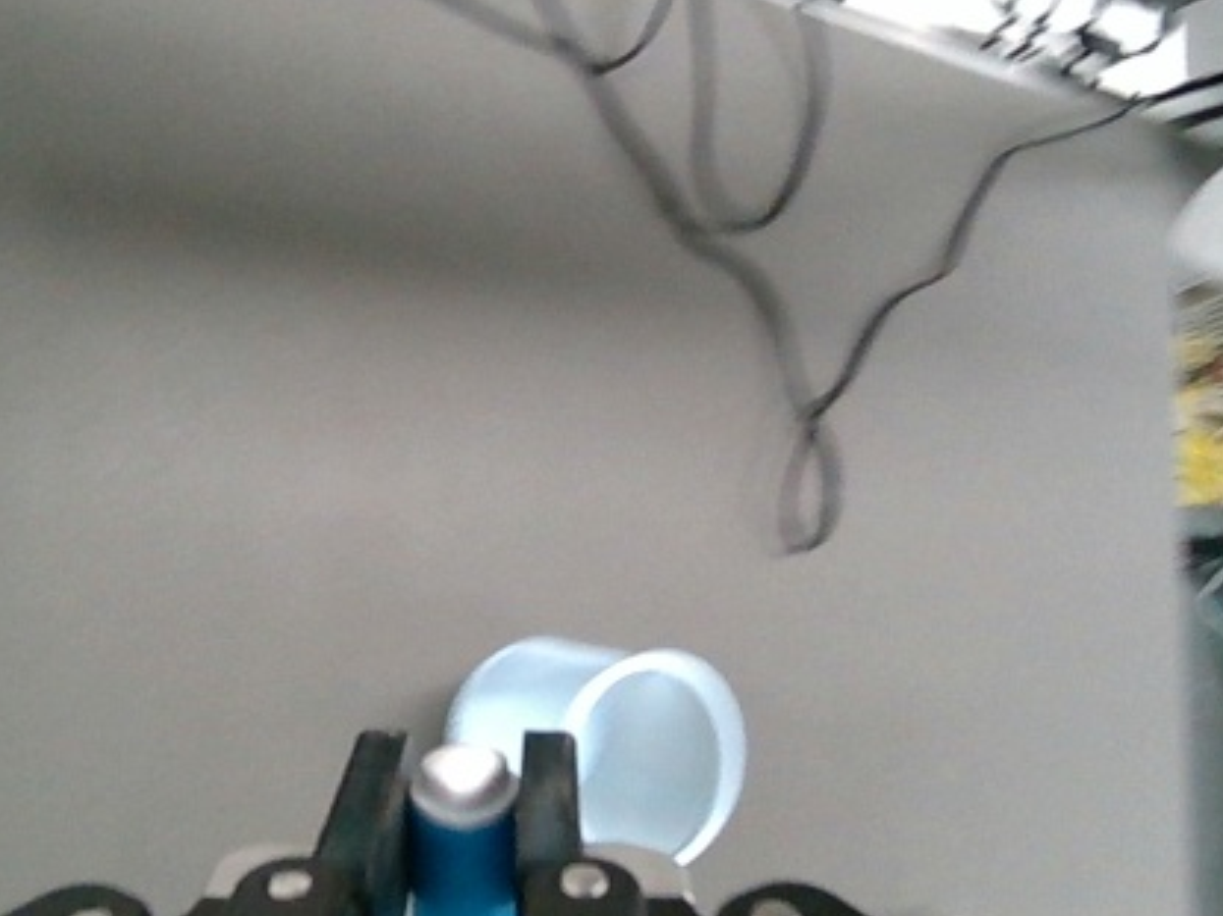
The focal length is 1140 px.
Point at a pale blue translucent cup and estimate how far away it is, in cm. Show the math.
Location: (611, 749)
Edges: (454, 700), (745, 775)
Apparent span = sqrt((745 - 454)^2 + (775 - 700)^2) = 301 px
Physical span: about 13.5 cm
Depth = focal length * physical span / apparent span = 1140 * 13.5 / 301 = 51.1 cm
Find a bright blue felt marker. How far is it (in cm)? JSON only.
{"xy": [464, 911], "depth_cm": 14.9}
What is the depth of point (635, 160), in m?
0.60
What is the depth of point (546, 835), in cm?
13.1
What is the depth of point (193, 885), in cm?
46.7
